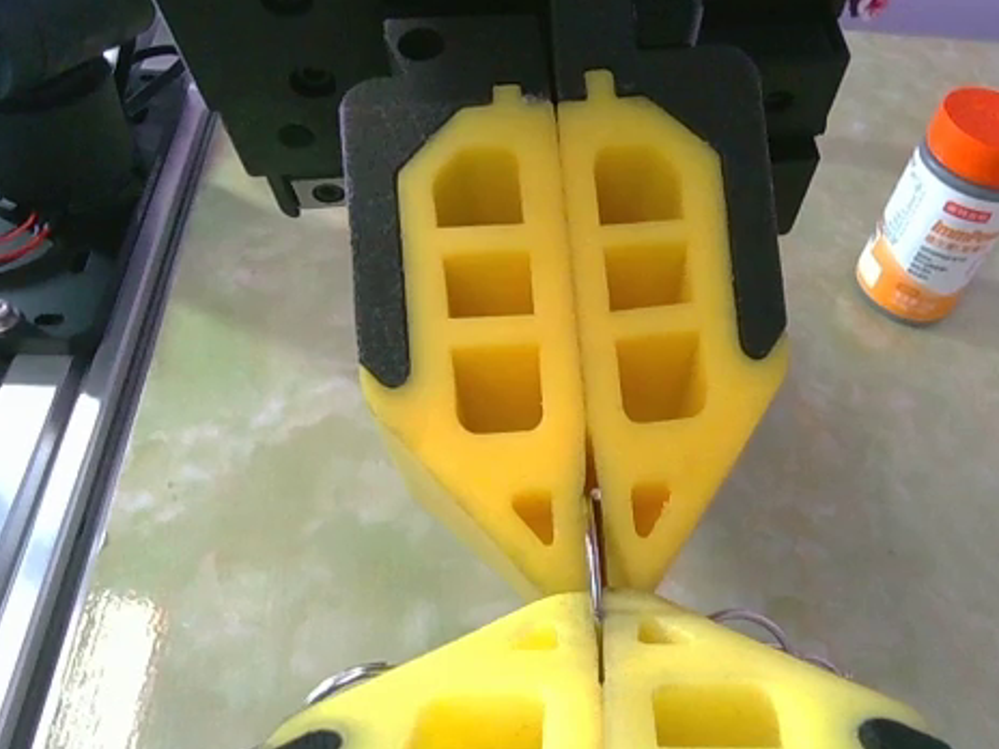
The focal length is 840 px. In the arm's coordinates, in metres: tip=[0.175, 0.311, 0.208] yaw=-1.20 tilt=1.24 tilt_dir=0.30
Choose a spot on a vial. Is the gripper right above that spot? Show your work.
Vial: at (954, 209)
Where the gripper would land: below the picture
Gap right in the picture ≈ 0.186 m
Gap up in the picture ≈ 0.253 m
Picture right, in the arm's axes = (cos(yaw), sin(yaw)) = (cos(-1.20), sin(-1.20)) = (0.362, -0.932)
Picture up, in the arm's axes = (-sin(yaw), cos(yaw)) = (0.932, 0.362)
Move = gap right * picture right + gap up * picture up = 0.186 * (0.362, -0.932) + 0.253 * (0.932, 0.362) = (0.303, -0.082) m
Goal = tip + move = (0.175, 0.311) + (0.303, -0.082) = (0.478, 0.229) m
Length of the move = sqrt(0.303^2 + (-0.082)^2) = 0.314 m
Lined up (within 0.02 m)? 0.314 >= 0.02, so no
